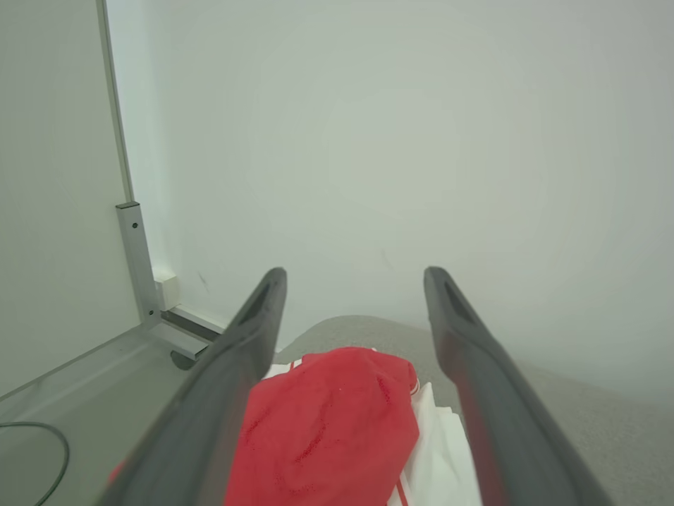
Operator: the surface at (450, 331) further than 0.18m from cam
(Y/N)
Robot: N
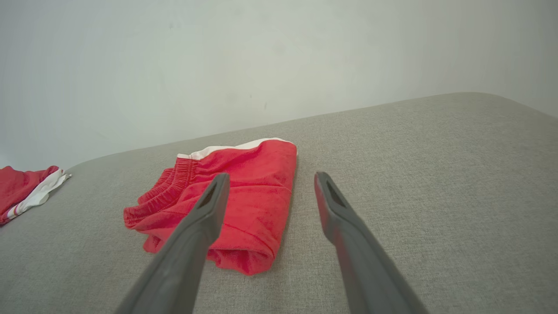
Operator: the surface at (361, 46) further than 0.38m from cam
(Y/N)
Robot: Y
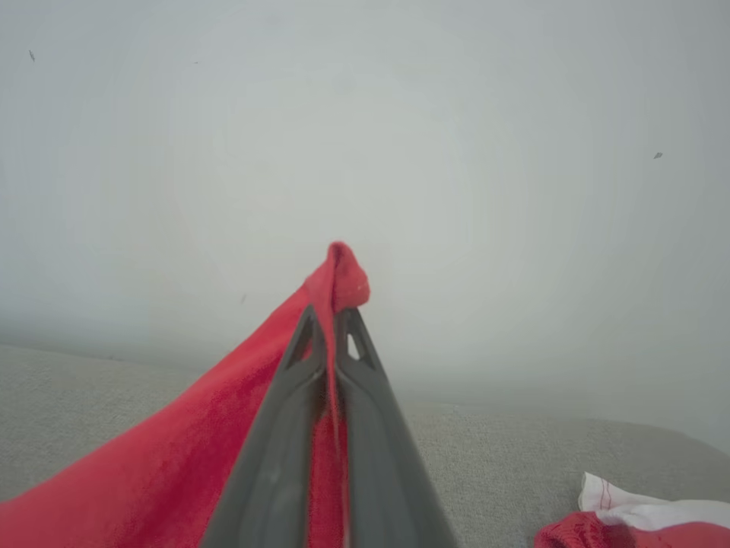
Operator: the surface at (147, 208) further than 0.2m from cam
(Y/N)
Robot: Y
